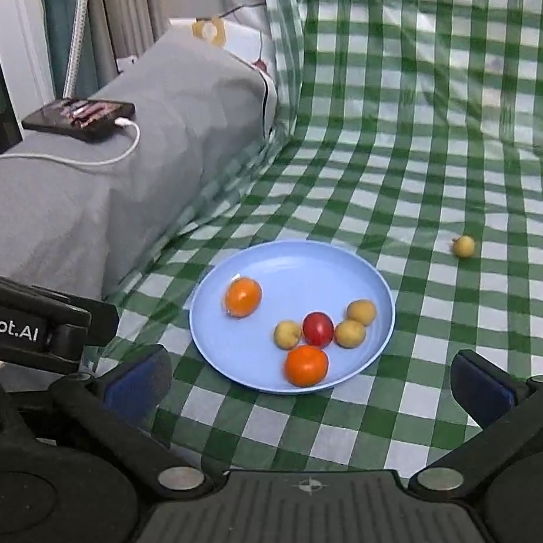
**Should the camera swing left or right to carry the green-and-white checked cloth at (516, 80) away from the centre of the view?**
left

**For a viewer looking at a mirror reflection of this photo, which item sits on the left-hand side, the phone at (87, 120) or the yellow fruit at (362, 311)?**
the yellow fruit

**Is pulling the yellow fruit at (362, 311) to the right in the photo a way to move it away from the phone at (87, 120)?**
yes

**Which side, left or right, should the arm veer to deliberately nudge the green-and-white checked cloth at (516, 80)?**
right

